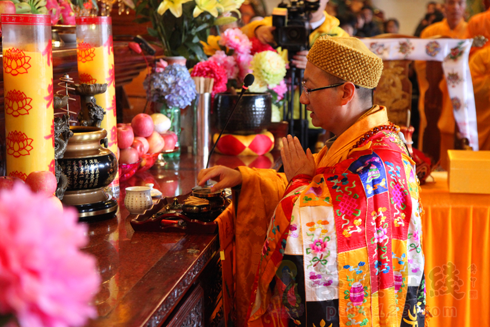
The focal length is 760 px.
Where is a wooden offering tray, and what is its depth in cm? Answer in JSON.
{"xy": [176, 218], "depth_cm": 248.7}
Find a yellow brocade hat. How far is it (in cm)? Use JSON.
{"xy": [347, 60], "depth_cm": 249.3}
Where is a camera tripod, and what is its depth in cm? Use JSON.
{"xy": [290, 107], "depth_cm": 450.6}
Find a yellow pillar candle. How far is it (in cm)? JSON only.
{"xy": [99, 69], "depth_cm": 272.9}
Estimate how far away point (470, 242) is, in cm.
353.8
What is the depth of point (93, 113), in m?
2.62
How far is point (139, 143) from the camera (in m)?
3.13
